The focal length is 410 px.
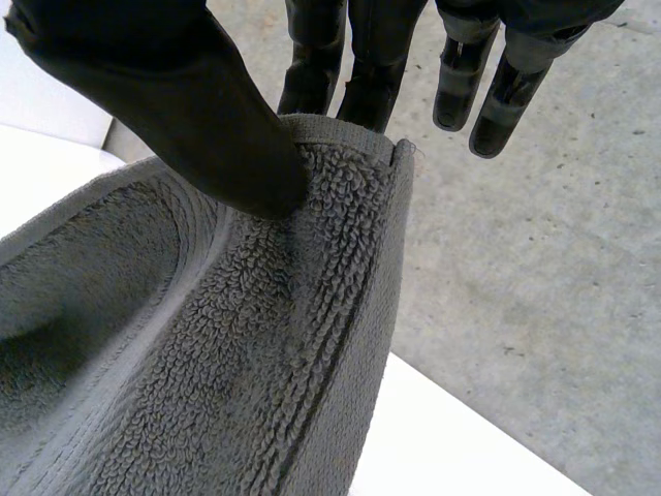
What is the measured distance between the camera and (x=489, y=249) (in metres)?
0.607

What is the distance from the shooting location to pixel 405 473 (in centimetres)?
40.9

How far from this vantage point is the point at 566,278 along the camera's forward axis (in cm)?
56.1

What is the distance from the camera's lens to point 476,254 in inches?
24.19

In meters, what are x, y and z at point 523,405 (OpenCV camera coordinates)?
(0.282, 0.232, 0.581)

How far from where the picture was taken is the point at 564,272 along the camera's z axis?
0.562 metres

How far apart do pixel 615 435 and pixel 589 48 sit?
0.524 m

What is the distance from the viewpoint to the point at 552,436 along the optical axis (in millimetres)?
565

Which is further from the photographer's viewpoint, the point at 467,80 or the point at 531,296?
the point at 531,296

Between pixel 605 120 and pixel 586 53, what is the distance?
99 mm

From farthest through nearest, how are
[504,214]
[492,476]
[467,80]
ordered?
[504,214], [492,476], [467,80]

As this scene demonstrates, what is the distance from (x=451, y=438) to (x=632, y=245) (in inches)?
13.57

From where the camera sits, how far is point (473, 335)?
613 mm

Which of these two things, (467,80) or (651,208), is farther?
(651,208)

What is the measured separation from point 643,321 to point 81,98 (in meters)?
1.104

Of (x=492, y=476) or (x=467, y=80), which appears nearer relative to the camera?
(x=467, y=80)

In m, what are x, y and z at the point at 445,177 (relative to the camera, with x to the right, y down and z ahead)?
(0.186, -0.106, 0.638)

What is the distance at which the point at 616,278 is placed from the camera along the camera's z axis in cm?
53.5

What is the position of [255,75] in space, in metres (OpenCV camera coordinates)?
(-0.142, -0.336, 0.807)

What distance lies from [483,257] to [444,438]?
26.2cm

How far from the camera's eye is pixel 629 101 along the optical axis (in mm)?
534

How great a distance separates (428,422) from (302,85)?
48.3 cm

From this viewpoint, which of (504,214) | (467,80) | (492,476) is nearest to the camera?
(467,80)
